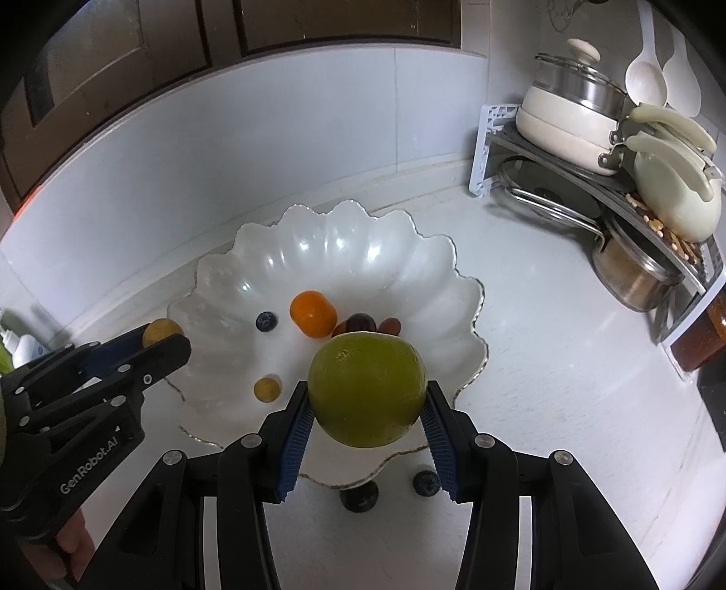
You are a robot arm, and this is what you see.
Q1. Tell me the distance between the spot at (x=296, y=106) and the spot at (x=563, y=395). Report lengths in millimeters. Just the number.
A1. 424

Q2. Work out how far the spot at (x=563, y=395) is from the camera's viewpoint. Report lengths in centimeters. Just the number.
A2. 22.1

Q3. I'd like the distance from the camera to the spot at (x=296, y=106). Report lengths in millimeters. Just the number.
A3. 250

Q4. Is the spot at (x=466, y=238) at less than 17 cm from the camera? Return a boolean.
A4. False

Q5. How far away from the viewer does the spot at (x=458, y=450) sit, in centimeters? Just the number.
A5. 7.3

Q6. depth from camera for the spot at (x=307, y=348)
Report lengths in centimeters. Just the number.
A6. 26.5

